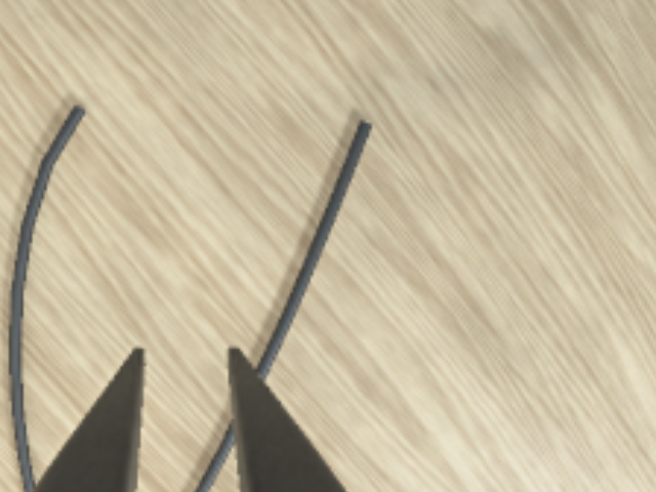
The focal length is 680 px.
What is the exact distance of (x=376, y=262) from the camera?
0.263 meters

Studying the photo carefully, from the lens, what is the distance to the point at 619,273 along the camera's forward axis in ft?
0.927

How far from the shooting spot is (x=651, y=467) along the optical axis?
0.984 ft

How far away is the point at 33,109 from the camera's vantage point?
0.234 m

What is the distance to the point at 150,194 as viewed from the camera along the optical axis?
0.246 meters

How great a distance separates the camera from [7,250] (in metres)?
0.239

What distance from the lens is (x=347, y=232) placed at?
0.853 feet
